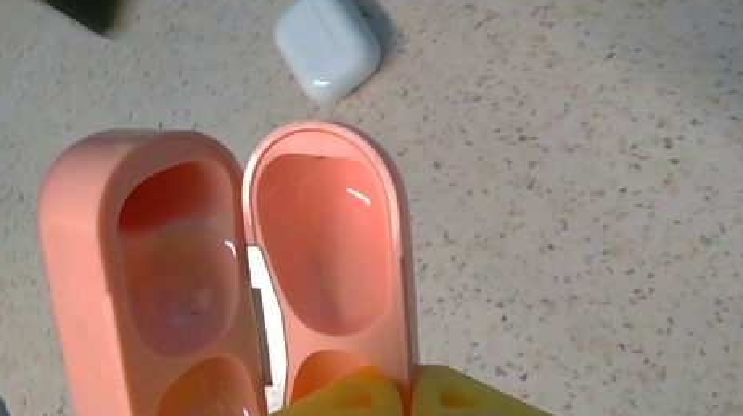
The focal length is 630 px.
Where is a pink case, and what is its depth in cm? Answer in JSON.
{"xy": [151, 217], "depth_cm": 8.2}
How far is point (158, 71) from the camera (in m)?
0.379
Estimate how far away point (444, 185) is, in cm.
28.4
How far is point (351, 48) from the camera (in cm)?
30.0
